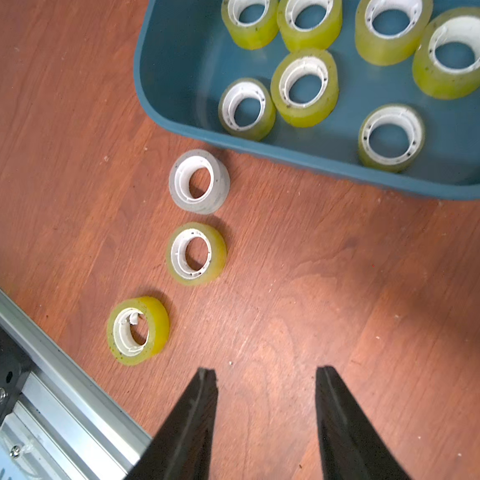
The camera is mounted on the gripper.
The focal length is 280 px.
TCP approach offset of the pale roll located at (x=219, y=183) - 14.7 centimetres
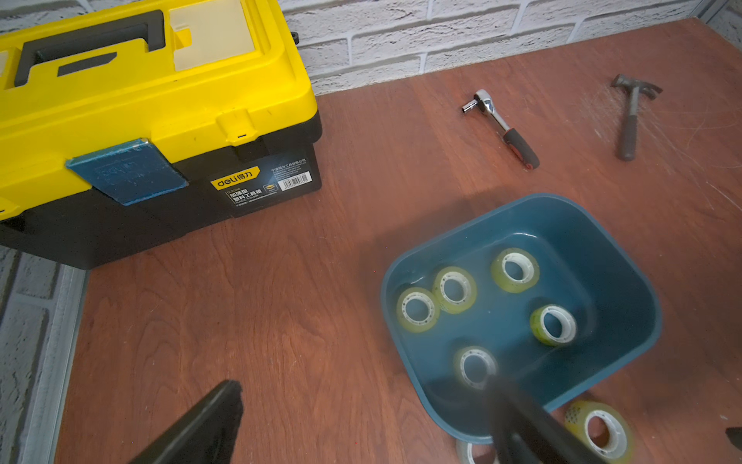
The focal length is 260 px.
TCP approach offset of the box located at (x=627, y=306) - 14.3 centimetres
